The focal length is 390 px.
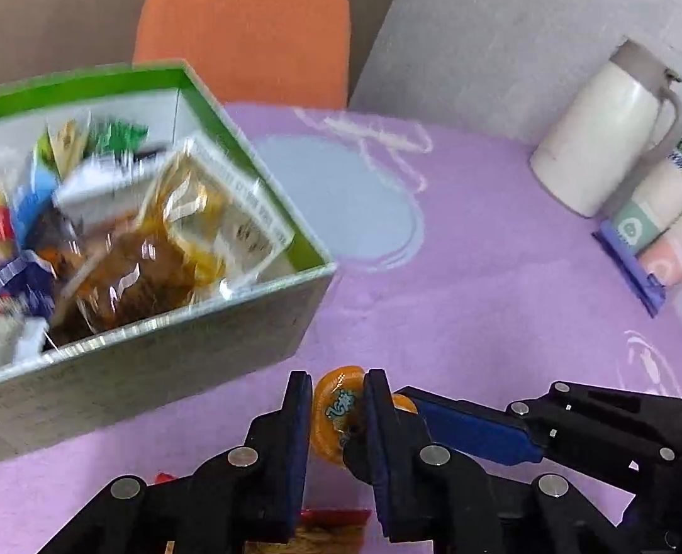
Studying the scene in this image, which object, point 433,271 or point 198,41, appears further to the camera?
point 198,41

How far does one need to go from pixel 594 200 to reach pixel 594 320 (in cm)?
22.2

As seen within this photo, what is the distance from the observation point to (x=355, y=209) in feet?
0.96

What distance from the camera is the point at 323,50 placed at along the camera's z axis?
0.57m

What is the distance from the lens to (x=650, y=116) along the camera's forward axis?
337mm

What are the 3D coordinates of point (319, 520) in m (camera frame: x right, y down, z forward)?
(-0.007, 0.086, 0.118)

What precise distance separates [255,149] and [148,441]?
23.9 cm

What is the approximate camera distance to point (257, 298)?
127 mm

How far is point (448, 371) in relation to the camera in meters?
0.22

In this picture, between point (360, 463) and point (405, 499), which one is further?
point (360, 463)

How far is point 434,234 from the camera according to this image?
11.98 inches

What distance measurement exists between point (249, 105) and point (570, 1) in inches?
22.79

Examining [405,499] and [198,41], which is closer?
[405,499]

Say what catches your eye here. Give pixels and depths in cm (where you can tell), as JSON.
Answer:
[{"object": "brown paper bag", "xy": [54, 5]}, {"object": "small orange jelly cup", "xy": [334, 417], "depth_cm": 11.6}, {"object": "white thermos jug", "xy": [604, 131], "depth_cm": 38.0}, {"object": "green cardboard box", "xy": [186, 339], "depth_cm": 12.2}]

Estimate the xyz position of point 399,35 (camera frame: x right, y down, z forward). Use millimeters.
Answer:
(149, -618, 846)

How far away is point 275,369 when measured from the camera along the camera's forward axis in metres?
0.19

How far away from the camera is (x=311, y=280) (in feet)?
0.45

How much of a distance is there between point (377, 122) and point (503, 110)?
1.231ft
